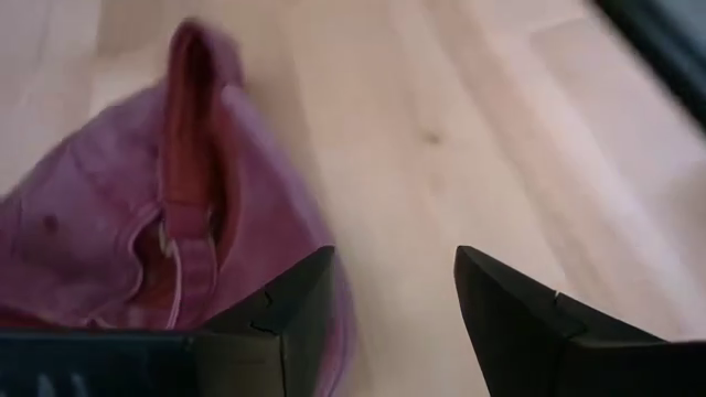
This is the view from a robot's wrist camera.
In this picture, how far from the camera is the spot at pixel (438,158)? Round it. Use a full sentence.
The photo places the spot at pixel (438,158) at a depth of 8 inches.
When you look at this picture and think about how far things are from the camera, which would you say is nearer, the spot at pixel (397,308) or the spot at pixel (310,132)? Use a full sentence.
Of the spot at pixel (397,308) and the spot at pixel (310,132), the shallower in depth is the spot at pixel (397,308).
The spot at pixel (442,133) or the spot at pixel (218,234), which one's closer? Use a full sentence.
Between the spot at pixel (442,133) and the spot at pixel (218,234), the nearer to the camera turns out to be the spot at pixel (218,234).
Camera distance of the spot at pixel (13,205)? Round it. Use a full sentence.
The depth at the spot at pixel (13,205) is 7 inches.
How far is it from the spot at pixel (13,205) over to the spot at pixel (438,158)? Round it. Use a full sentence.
The distance of the spot at pixel (13,205) from the spot at pixel (438,158) is about 9 inches.
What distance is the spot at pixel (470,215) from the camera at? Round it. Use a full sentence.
The spot at pixel (470,215) lies at roughly 7 inches from the camera.
